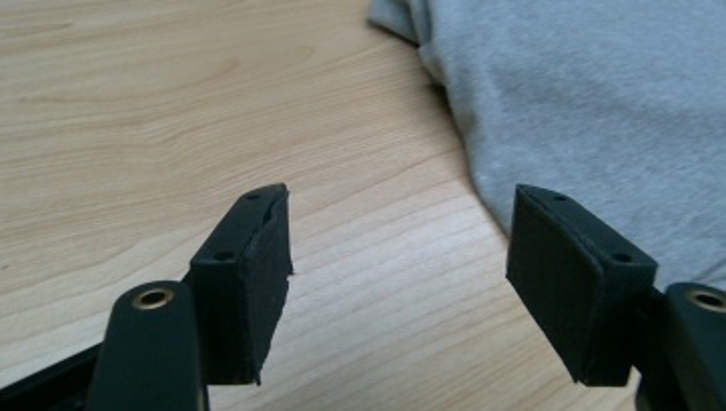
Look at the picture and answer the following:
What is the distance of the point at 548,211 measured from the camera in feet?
0.274

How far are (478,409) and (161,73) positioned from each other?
203 mm

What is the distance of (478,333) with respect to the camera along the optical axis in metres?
0.151

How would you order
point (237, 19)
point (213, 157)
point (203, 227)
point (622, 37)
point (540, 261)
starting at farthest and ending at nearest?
point (237, 19)
point (622, 37)
point (213, 157)
point (203, 227)
point (540, 261)

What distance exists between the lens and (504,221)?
0.178 metres

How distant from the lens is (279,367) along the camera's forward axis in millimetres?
138

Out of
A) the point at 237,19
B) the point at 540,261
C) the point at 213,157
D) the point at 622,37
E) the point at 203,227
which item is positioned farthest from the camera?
the point at 237,19

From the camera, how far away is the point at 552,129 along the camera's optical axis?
0.198 metres

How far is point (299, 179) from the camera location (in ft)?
0.600

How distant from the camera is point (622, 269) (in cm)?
6.7

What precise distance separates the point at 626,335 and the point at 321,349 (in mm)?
95

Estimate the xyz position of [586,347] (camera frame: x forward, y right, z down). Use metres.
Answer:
(0.071, 0.036, 0.023)

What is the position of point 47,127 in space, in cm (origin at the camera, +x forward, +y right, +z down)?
(18.5, -13.8, -3.4)

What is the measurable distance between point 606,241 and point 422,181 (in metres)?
0.118

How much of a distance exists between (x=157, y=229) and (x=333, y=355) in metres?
0.081

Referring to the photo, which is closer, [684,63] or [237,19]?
[684,63]

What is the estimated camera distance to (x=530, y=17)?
0.692ft

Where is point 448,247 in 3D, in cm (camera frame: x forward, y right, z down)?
(17.1, 3.3, 1.6)

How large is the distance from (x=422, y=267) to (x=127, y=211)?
0.114 m

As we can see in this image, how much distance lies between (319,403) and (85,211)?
0.113m

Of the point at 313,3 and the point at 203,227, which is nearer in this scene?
the point at 203,227

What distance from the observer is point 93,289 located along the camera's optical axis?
146mm

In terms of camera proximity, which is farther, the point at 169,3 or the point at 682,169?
the point at 169,3
